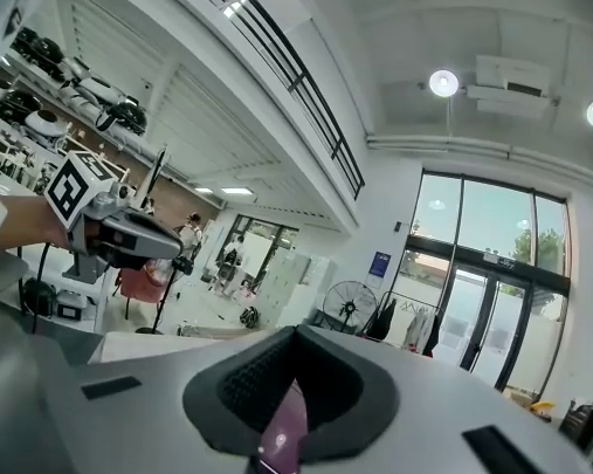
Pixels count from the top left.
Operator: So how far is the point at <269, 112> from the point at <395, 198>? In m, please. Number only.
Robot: 3.05
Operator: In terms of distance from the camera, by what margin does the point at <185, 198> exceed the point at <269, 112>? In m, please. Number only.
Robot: 3.77
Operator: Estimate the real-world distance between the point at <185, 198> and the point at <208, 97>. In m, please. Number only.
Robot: 4.49
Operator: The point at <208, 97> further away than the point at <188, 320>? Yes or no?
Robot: no
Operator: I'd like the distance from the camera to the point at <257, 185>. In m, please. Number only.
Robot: 4.00
